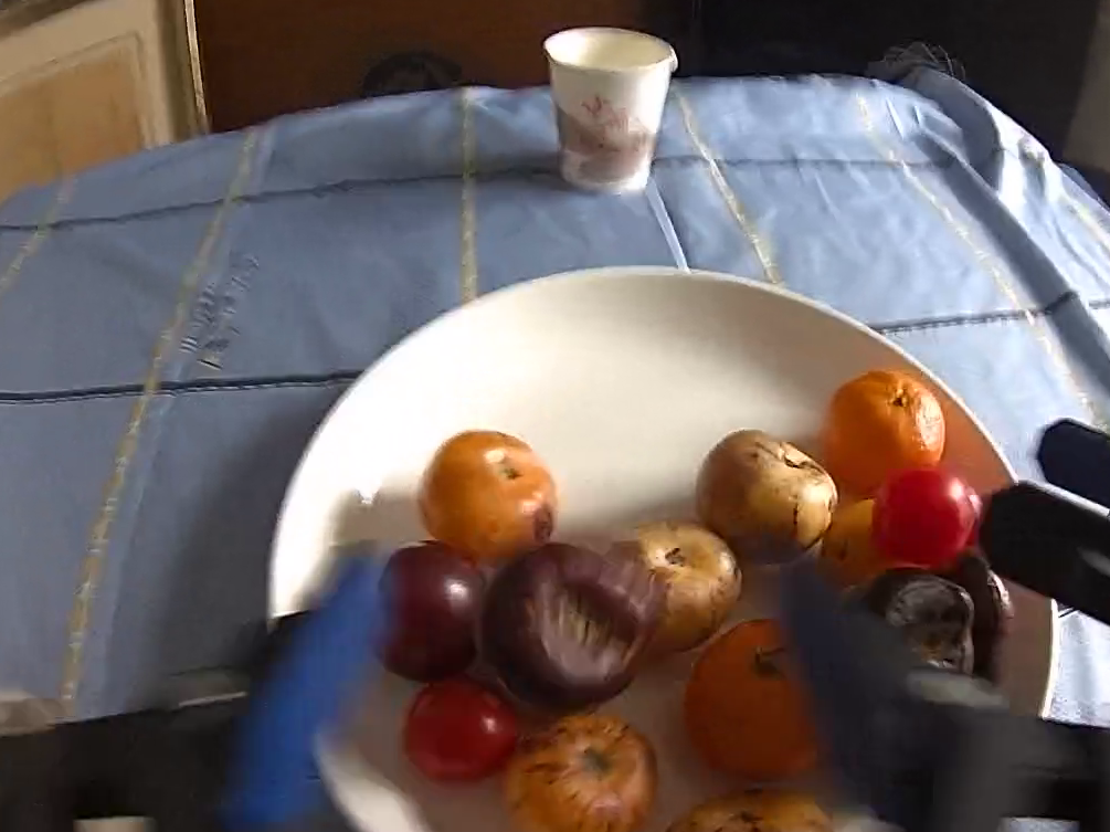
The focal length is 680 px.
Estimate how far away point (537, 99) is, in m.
0.471
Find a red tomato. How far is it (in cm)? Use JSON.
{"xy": [460, 735], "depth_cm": 15.6}
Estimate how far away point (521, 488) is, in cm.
20.4
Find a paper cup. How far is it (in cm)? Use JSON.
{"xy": [606, 76], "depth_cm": 33.4}
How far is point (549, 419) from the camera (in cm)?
26.4
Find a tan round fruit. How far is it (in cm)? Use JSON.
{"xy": [765, 495], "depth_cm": 19.9}
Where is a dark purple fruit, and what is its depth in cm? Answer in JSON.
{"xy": [570, 620], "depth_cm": 15.7}
